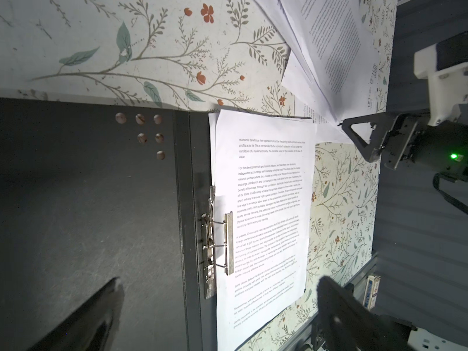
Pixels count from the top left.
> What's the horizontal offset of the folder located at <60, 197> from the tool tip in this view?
Left by 113 mm.
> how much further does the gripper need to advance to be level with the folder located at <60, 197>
About 60 mm.
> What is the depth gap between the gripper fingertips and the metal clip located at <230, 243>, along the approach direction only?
About 102 mm.
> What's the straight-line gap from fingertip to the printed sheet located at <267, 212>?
About 201 mm.
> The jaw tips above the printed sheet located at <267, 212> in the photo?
No.
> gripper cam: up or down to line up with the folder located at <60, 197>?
Up.
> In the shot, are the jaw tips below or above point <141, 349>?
Above.
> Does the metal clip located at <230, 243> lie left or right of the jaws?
Right.
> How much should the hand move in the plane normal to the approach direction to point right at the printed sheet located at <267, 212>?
Right by 71 mm, down by 83 mm.
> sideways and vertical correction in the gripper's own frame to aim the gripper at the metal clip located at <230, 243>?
Right by 13 mm, down by 73 mm.
